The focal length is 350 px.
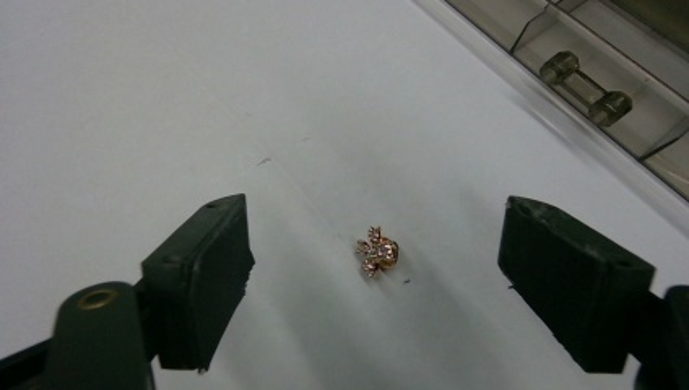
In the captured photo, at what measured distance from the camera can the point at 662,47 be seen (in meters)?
0.17

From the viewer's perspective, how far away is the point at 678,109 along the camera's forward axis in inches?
6.16

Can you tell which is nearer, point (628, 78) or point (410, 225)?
point (410, 225)

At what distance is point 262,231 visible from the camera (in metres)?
0.13

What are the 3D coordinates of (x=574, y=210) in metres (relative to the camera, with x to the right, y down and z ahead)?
(0.090, 0.006, 0.136)

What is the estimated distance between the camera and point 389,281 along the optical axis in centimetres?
12.4

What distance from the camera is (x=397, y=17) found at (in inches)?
6.85

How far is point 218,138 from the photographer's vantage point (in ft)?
0.47

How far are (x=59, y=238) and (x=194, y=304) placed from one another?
99 millimetres

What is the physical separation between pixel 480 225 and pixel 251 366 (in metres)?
0.09

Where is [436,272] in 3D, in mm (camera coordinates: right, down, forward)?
(33, 28, 126)

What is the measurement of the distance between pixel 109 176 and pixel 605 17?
0.795 feet

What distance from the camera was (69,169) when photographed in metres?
0.14

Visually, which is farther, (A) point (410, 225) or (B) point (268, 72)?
(B) point (268, 72)

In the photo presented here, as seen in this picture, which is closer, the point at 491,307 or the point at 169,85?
the point at 491,307

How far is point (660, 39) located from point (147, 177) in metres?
0.24

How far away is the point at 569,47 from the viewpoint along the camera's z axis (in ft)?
0.55
